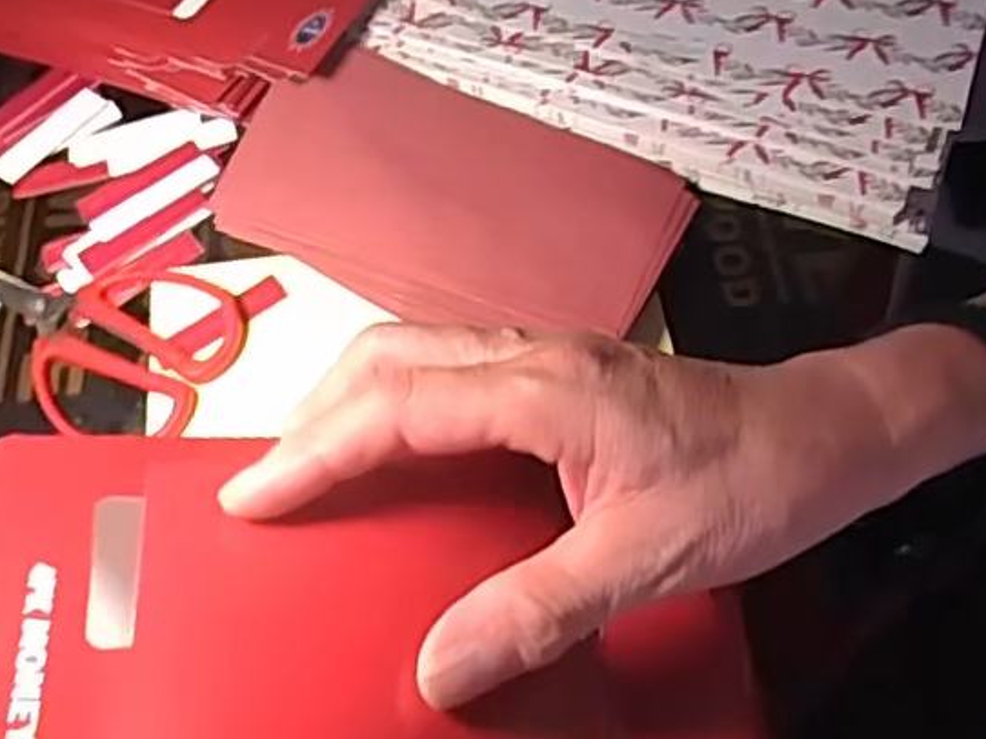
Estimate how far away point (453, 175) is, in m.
0.456
